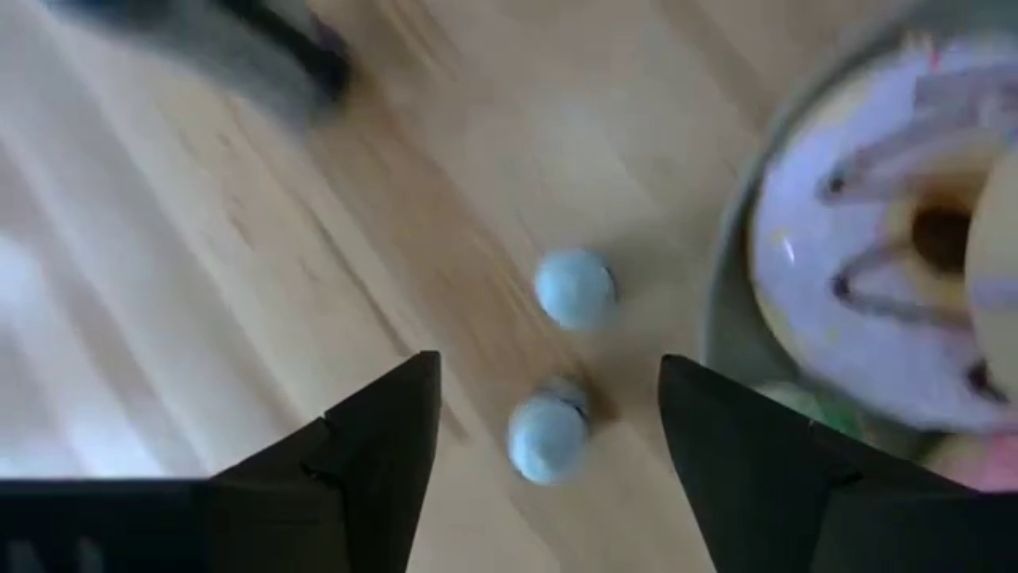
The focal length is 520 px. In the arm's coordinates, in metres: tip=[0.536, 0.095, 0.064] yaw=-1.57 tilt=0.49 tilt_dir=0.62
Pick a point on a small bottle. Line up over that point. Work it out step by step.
Small bottle: pixel (549, 427)
Spot straight below the gripper: (595, 361)
Offset right in the picture ≈ -0.004 m
Offset up in the picture ≈ -0.012 m
Picture right, in the arm's axes = (cos(yaw), sin(yaw)) = (cos(-1.57), sin(-1.57)) = (0.001, -1.000)
Picture up, in the arm's axes = (-sin(yaw), cos(yaw)) = (1.000, 0.001)
Move = offset right · picture right + offset up · picture up = -0.004 · (0.001, -1.000) + (-0.012) · (1.000, 0.001) = (-0.012, 0.004) m
Goal = tip + move = (0.536, 0.095) + (-0.012, 0.004) = (0.524, 0.099) m
Length of the move = √((-0.012)² + 0.004²) = 0.013 m
Already lined up (within 0.02 m)? 0.013 < 0.02, so yes
